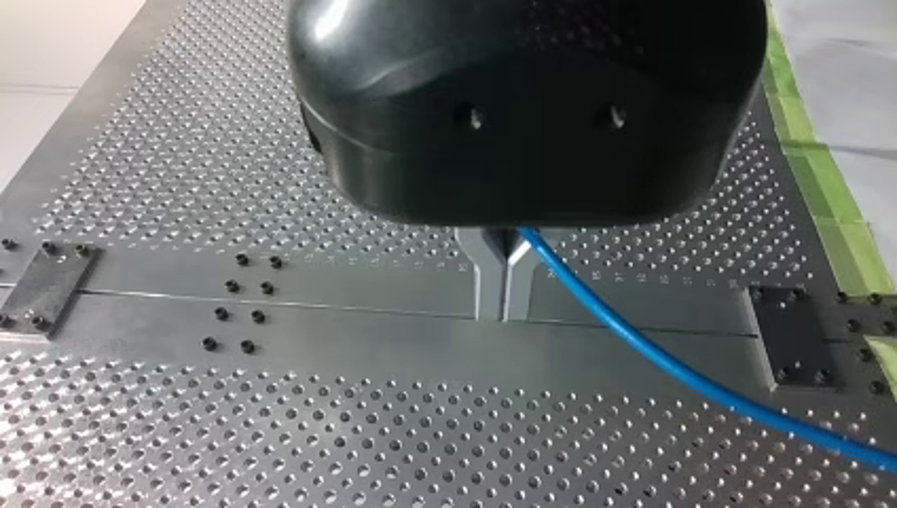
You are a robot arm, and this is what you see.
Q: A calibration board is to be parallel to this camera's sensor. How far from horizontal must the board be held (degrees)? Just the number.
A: 42
